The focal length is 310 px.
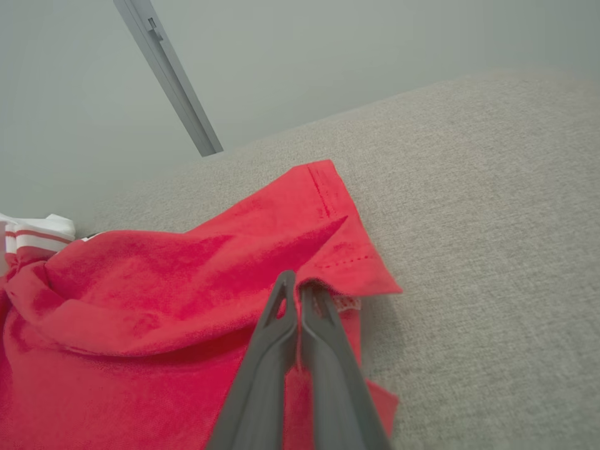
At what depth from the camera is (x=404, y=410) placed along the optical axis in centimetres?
11.1

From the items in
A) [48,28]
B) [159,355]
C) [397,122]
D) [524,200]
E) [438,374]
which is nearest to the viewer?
[438,374]

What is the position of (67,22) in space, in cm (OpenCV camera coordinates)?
(-40.5, -35.2, 53.5)

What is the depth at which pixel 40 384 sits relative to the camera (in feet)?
0.484

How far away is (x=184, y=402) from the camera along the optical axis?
0.419ft

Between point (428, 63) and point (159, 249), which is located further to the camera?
point (428, 63)

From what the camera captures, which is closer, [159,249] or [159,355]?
[159,355]

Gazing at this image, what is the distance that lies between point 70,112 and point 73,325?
0.649 meters

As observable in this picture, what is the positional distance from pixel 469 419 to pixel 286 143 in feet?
0.923

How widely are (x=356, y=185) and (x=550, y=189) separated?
114 millimetres

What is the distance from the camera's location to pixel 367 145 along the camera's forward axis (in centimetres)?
27.1

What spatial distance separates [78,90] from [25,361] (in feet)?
2.051

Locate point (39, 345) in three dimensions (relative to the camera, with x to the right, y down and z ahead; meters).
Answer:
(-0.152, 0.070, 0.167)

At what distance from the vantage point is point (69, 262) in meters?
0.184

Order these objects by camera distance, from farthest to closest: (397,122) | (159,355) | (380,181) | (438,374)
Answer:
(397,122), (380,181), (159,355), (438,374)

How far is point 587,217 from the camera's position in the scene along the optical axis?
0.514ft

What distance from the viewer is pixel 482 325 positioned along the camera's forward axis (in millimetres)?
128

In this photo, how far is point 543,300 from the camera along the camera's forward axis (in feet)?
0.427

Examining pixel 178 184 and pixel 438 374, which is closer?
pixel 438 374

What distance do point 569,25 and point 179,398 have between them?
78.9 centimetres

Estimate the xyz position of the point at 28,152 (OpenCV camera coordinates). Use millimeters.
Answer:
(-605, -163, 669)

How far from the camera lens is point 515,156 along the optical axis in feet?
0.682

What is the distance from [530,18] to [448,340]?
662 millimetres
